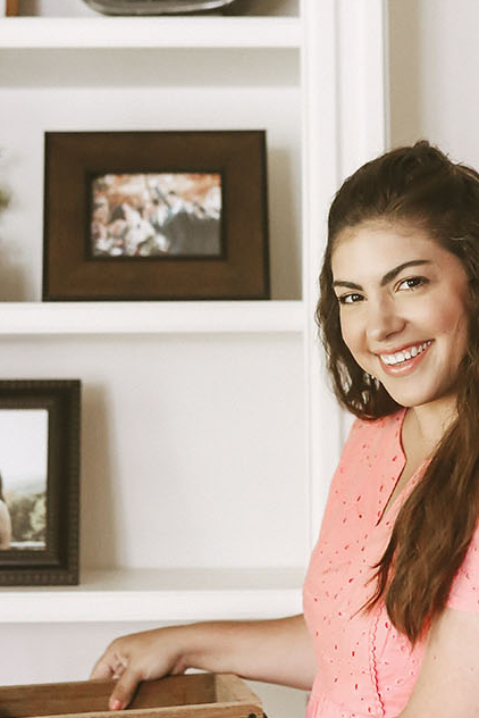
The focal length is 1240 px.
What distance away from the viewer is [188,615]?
5.72 feet

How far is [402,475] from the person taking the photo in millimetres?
1391

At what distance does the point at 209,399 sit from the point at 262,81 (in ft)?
1.71

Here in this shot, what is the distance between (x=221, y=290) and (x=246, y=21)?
0.39 m

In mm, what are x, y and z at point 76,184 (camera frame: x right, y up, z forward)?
(-250, 267, 1881)

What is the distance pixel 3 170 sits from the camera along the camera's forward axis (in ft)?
6.56

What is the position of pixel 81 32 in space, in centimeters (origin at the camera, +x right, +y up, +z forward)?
(-22, 46, 174)

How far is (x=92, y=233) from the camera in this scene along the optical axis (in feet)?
6.15

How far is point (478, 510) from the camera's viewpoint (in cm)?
121

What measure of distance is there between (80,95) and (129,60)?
19cm

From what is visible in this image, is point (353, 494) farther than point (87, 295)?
No

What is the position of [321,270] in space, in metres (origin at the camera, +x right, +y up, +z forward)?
(0.10, 0.11, 1.58)

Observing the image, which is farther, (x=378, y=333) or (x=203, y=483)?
(x=203, y=483)

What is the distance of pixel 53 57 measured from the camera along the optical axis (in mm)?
1822

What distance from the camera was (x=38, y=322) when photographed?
5.68ft

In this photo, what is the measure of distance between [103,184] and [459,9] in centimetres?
67

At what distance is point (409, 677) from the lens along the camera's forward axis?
1294 millimetres

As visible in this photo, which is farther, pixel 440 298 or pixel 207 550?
pixel 207 550

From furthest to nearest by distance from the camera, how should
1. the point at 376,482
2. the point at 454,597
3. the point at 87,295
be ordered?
the point at 87,295 > the point at 376,482 > the point at 454,597

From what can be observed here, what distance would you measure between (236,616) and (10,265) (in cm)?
68

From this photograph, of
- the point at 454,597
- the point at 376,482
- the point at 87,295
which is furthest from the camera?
the point at 87,295

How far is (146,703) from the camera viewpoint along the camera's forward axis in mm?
1603

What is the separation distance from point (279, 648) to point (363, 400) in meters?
0.35
